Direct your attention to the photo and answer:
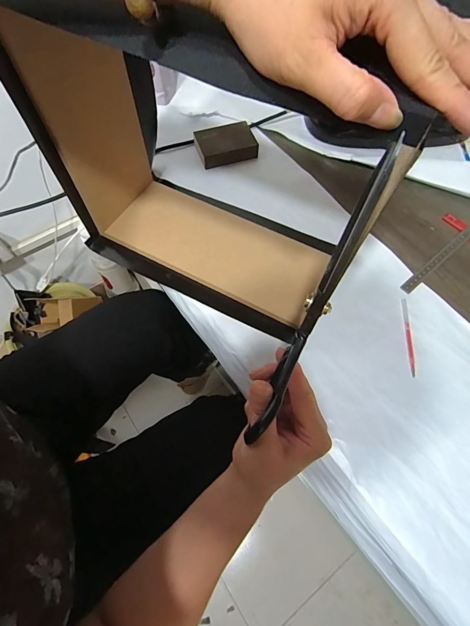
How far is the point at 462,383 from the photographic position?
0.390 m

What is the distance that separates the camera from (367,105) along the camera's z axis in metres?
0.158

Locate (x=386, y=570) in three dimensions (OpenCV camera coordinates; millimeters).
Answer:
(176, 300, 379)

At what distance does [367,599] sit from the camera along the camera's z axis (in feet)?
2.829

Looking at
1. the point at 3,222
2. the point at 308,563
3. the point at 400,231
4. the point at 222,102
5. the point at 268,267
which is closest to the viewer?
the point at 268,267

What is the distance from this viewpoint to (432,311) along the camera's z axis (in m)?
0.435

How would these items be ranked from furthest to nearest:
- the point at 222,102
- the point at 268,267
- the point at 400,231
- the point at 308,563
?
the point at 308,563
the point at 222,102
the point at 400,231
the point at 268,267

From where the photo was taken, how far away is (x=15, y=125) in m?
0.659

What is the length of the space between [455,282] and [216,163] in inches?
16.26

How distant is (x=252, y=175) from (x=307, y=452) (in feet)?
1.477

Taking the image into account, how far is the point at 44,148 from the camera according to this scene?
35.8 cm

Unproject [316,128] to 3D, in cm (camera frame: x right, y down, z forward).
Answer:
(14.9, -33.9, 59.8)

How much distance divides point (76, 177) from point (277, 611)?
3.602ft

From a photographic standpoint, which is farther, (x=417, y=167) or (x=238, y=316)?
(x=417, y=167)

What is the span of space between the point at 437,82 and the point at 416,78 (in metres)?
0.010

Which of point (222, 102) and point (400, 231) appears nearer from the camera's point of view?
point (400, 231)

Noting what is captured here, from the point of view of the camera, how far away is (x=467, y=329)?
42.4 centimetres

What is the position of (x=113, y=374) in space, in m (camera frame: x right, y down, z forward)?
(-0.208, 0.105, 0.559)

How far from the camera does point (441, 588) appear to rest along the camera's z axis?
29.9 cm

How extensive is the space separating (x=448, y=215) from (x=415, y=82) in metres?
0.423

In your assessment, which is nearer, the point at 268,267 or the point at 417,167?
the point at 268,267

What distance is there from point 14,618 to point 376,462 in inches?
12.91

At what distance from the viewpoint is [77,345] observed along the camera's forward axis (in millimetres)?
539
